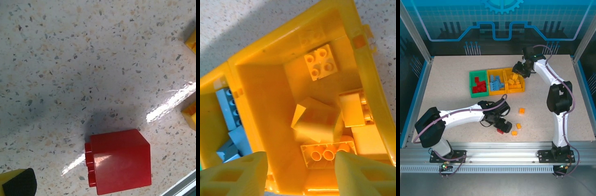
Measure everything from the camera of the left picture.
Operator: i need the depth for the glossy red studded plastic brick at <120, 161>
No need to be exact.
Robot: approx. 12 cm
